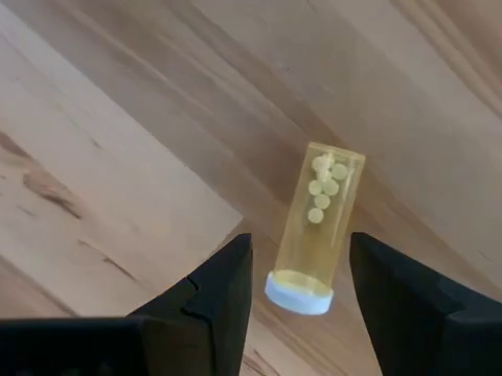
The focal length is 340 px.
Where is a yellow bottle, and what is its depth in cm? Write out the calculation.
Pixel: (322, 226)
Opposite edges: (294, 311), (335, 147)
Size in pixels = sqrt((335 - 294)^2 + (311 - 147)^2) = 169 px
Real size ≈ 6.8 cm
Distance = focal length * real size / size in pixels = 340 * 6.8 / 169 = 13.7 cm
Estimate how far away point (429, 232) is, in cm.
14.5
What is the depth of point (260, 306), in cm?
15.4
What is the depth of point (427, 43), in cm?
13.5
